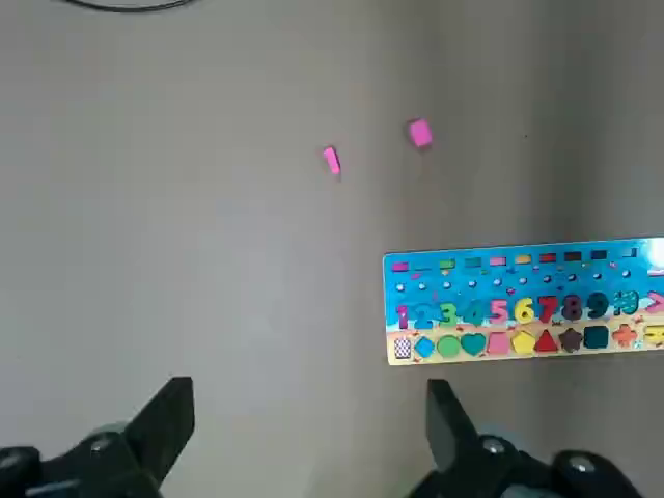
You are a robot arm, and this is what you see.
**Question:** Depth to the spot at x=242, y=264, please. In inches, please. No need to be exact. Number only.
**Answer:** 24

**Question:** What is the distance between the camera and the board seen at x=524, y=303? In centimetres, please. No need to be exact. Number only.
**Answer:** 62

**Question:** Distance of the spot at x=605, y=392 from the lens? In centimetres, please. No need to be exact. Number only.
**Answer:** 64

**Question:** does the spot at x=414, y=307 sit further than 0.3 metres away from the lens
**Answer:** yes

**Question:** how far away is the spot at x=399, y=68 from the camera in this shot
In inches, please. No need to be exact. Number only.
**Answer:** 22

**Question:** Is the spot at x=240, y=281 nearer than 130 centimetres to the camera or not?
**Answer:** yes

